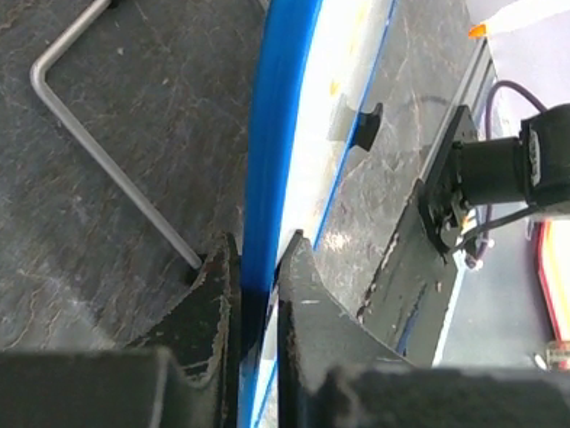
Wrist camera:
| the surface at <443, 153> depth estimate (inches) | 22 |
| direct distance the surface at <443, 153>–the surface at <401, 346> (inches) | 8 |
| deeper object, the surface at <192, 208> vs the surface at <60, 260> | surface at <192, 208> |
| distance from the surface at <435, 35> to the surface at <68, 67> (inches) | 19 |
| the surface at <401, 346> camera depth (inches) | 17 |
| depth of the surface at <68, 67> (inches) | 8 |
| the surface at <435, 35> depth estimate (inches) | 23 |
